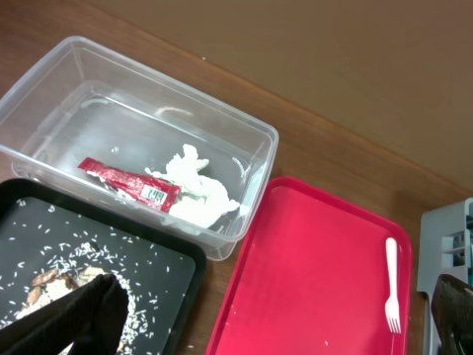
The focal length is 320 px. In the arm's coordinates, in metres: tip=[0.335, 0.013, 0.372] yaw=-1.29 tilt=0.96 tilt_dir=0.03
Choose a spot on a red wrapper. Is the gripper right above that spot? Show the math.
Red wrapper: at (151, 190)
Where the gripper would land: (180, 324)
Error right in the picture ~ -0.064 m
Error up in the picture ~ 0.167 m
Picture right, in the arm's axes = (cos(yaw), sin(yaw)) = (cos(-1.29), sin(-1.29)) = (0.277, -0.961)
Picture up, in the arm's axes = (-sin(yaw), cos(yaw)) = (0.961, 0.277)
Move = error right * picture right + error up * picture up = -0.064 * (0.277, -0.961) + 0.167 * (0.961, 0.277) = (0.143, 0.108) m
New position = tip + move = (0.335, 0.013) + (0.143, 0.108) = (0.478, 0.121) m
Distance to move = sqrt(0.143**2 + 0.108**2) = 0.179 m
Lined up (within 0.02 m)? 0.179 >= 0.02, so no
